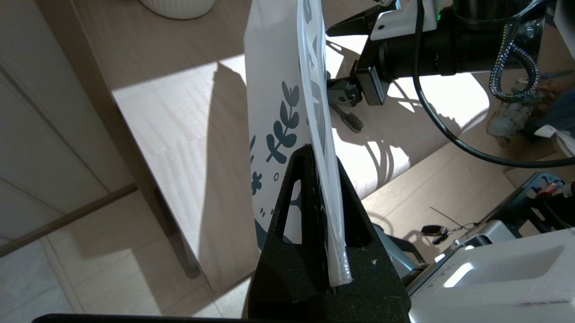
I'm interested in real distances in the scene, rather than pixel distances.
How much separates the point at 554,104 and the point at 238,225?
1.627 meters

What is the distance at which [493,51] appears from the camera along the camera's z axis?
236 mm

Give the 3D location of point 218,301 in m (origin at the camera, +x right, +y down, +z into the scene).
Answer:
(-0.218, 0.451, 0.960)

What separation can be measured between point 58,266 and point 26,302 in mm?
109

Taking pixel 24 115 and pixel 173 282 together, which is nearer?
pixel 24 115

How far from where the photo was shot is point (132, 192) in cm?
100.9

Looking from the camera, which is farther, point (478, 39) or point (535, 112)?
point (535, 112)

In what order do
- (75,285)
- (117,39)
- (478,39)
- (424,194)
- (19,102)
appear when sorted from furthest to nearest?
(424,194) > (75,285) > (19,102) > (117,39) > (478,39)

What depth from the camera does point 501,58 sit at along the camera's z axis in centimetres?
22.4

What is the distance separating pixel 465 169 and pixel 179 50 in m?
1.445

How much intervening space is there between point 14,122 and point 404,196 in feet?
4.038

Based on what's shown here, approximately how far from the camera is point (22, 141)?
0.536 m

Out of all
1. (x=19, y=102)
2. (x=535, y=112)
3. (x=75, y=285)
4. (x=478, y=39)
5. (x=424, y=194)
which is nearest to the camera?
(x=478, y=39)

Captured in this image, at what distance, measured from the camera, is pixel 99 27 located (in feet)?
1.002

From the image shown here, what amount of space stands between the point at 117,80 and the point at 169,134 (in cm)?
7.7

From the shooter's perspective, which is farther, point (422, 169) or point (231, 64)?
point (422, 169)

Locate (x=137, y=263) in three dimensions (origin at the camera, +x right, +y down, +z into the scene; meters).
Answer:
(-0.476, 0.320, 0.942)

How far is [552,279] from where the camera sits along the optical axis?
0.901 feet

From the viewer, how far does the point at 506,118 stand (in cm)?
154.8

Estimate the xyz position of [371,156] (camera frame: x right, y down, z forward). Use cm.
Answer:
(9.6, -0.8, 33.0)

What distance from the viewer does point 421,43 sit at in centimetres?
26.3

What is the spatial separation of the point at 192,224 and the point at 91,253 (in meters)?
0.880

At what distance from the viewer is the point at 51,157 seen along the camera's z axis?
626 millimetres
